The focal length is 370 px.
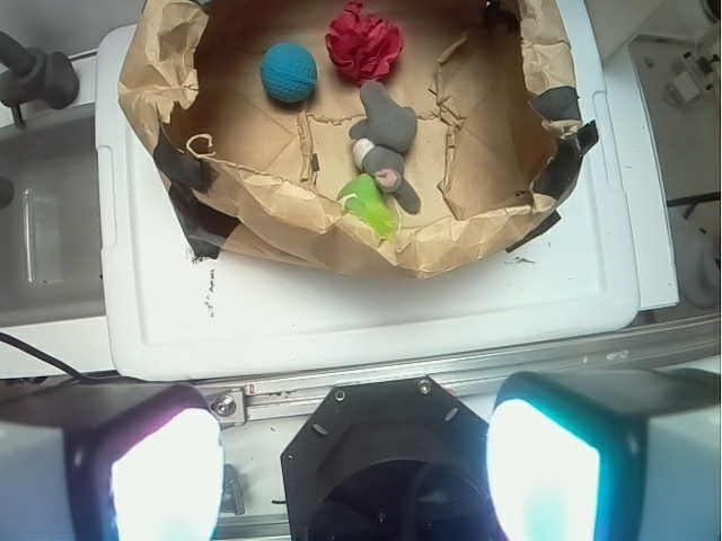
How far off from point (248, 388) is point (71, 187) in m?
0.23

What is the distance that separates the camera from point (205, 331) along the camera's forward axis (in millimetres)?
279

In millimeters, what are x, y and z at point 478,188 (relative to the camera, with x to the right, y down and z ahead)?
(103, -66, 279)

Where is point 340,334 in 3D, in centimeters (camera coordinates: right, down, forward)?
(-0.2, 4.3, 27.7)

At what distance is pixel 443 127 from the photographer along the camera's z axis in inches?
11.29

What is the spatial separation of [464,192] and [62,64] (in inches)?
13.54

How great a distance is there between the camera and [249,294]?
28.0 centimetres

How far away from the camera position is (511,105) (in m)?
0.27

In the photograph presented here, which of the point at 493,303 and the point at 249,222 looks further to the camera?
the point at 493,303

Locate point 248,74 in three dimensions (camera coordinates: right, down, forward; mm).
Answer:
(-74, -158, 285)

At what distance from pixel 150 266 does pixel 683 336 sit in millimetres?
430

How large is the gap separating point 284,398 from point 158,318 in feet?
0.38

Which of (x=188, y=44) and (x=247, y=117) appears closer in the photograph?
(x=188, y=44)

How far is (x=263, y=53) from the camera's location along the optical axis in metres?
0.28

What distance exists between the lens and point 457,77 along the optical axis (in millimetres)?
285

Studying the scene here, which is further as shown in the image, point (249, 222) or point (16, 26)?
point (16, 26)

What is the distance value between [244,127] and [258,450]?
0.810 feet

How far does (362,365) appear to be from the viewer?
0.28 m

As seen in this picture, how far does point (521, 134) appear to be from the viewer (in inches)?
10.57

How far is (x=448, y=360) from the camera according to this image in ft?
0.92

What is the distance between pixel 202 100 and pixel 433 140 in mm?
182
